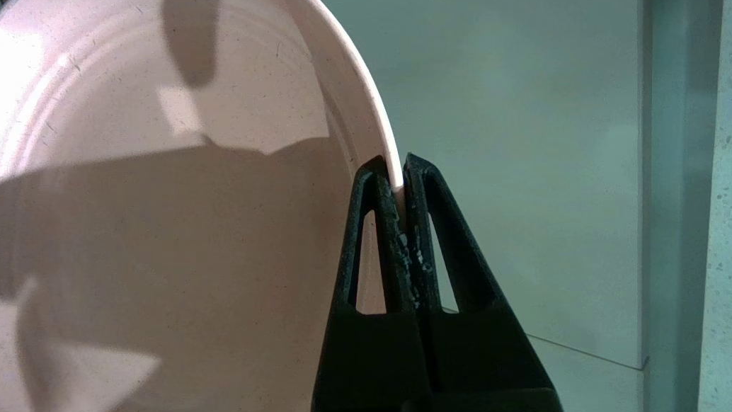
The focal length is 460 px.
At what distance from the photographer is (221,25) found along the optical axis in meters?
0.17

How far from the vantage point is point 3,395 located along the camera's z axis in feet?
0.59

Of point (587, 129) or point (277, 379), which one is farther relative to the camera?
point (587, 129)

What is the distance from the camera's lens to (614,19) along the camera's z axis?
0.793 feet

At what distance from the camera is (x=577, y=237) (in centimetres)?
30.7

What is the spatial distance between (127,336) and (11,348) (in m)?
0.04

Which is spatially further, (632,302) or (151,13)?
(632,302)

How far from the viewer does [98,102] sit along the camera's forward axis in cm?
19.2

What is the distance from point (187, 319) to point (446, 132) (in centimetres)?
22.4

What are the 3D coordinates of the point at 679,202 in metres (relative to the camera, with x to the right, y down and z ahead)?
(0.177, -0.002, 0.256)

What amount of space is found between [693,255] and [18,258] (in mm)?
344

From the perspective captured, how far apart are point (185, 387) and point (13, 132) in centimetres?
12.8

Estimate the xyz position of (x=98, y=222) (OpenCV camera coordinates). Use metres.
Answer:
(-0.117, 0.007, 0.201)

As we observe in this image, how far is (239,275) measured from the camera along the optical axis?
18.9 cm

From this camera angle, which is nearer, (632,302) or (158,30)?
(158,30)

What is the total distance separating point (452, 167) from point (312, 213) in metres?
0.20

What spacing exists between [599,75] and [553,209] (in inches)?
3.66

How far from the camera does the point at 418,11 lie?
0.32 meters

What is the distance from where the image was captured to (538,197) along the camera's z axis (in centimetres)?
31.3

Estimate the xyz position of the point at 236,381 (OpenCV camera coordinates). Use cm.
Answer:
(-5.2, 7.1, 18.6)

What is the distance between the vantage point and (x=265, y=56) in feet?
0.55
